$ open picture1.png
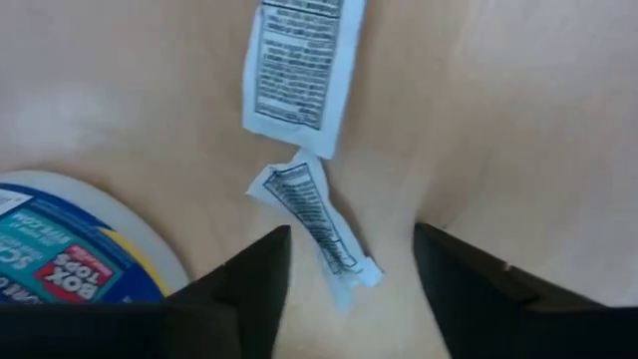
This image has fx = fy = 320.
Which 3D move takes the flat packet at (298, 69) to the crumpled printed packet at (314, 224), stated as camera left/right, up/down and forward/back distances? right: 0.4 cm / down: 4.6 cm / forward: 2.4 cm
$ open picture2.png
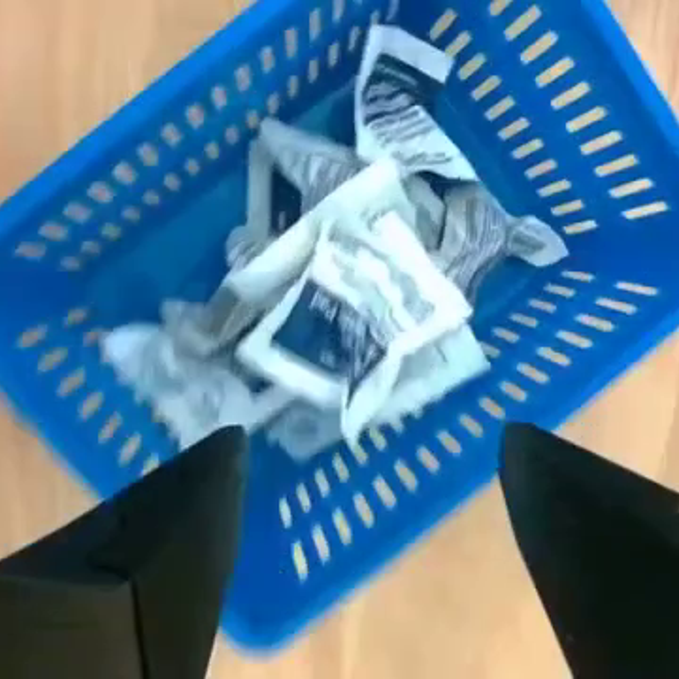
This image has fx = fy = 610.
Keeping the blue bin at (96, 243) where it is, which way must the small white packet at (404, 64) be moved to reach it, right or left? left
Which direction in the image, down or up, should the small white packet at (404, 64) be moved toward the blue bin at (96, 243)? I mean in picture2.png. down
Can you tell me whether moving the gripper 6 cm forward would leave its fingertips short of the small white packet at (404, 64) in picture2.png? yes
